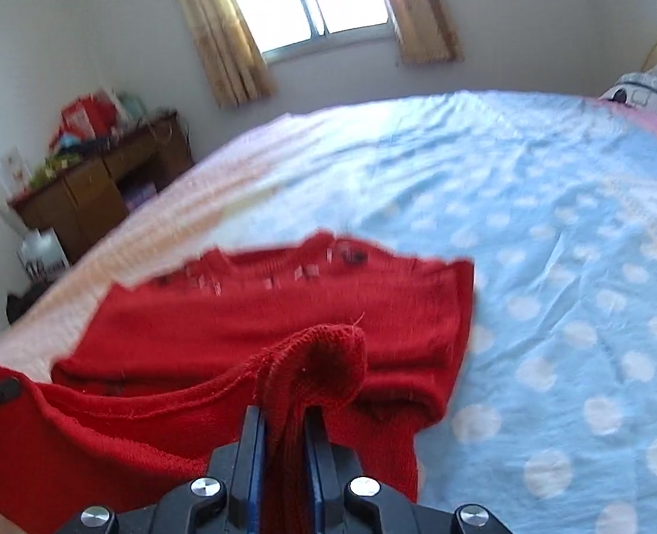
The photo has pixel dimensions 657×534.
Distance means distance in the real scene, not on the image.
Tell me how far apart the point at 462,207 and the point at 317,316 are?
0.246 metres

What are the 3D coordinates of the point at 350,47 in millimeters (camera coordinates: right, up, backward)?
(167, 1273, -1805)

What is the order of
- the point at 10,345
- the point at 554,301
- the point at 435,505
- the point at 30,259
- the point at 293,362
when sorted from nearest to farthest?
the point at 293,362 < the point at 435,505 < the point at 554,301 < the point at 10,345 < the point at 30,259

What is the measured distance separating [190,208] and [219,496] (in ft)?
1.990

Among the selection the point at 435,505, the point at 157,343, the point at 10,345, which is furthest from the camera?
the point at 10,345

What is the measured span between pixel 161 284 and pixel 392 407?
333 millimetres

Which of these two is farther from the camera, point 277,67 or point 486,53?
point 277,67

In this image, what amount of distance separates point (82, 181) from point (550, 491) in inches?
75.77

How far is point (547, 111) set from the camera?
0.791 meters

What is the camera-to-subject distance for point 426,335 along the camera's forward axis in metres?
0.226

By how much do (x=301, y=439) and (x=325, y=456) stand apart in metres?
0.015

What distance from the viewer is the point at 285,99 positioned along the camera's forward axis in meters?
2.048

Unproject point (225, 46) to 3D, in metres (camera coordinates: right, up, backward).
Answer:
(-0.546, 1.343, -1.805)

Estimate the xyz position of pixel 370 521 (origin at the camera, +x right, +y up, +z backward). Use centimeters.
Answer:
(1.1, -5.3, -6.3)

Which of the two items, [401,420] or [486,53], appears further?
[486,53]

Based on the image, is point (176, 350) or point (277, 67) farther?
point (277, 67)

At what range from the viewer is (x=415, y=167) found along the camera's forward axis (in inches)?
21.60

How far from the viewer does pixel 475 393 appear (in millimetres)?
202

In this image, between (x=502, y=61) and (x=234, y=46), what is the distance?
1512mm

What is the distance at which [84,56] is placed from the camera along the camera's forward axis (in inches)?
73.85

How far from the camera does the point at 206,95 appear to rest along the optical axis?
209.2 cm

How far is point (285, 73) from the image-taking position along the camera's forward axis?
195.8 centimetres

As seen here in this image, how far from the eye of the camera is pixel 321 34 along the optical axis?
1.844 metres
